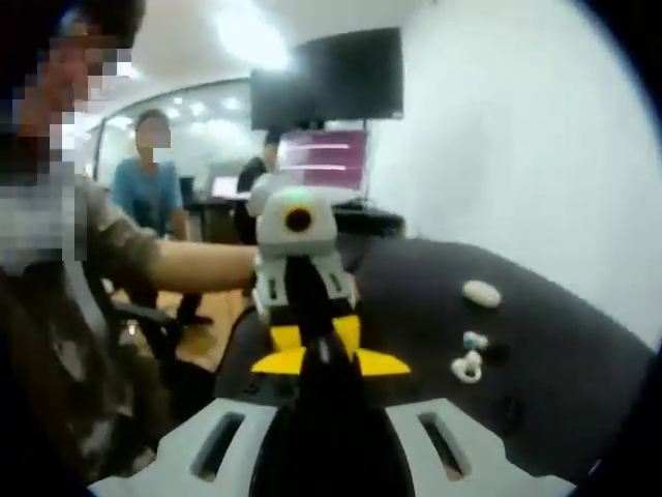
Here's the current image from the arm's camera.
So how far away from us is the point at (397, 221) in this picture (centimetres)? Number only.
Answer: 135.7
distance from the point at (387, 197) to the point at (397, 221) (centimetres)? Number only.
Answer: 39.5
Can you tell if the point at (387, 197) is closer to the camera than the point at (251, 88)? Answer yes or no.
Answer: no
